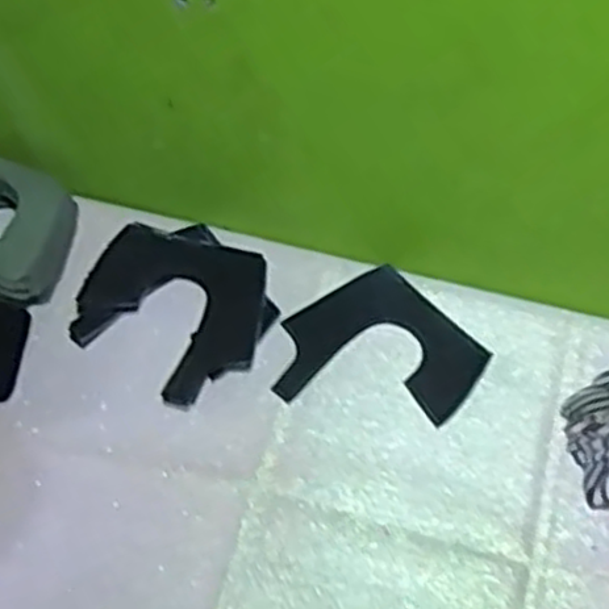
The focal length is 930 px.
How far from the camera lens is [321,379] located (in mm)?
907

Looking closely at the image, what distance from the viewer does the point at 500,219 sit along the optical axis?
2.899 ft

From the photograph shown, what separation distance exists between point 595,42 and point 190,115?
361mm

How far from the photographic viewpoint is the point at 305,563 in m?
0.805

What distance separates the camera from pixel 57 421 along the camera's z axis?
87.6 cm

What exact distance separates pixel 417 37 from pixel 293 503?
413mm

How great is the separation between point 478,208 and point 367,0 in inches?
9.42

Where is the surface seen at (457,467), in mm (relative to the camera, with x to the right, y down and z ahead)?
(144, 153, 857)

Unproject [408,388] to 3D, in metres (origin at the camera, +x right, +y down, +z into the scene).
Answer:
(0.102, 0.082, 0.898)

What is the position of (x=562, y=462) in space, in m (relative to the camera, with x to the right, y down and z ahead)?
(0.243, 0.148, 0.853)

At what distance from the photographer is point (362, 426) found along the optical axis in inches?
34.72

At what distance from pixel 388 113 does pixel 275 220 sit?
0.648 feet

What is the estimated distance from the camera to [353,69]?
30.49 inches

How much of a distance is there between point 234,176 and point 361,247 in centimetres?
14.8

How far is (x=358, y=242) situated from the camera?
3.140ft

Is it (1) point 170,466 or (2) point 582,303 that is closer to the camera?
(1) point 170,466

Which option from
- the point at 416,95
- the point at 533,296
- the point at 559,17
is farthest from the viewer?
the point at 533,296

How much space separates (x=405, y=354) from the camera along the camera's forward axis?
916 millimetres

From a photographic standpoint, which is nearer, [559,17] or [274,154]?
[559,17]

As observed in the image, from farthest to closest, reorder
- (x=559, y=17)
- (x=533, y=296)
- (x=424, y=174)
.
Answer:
(x=533, y=296) > (x=424, y=174) > (x=559, y=17)

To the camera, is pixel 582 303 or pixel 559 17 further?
pixel 582 303

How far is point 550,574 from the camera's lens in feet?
2.629

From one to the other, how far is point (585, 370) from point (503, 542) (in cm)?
20.3
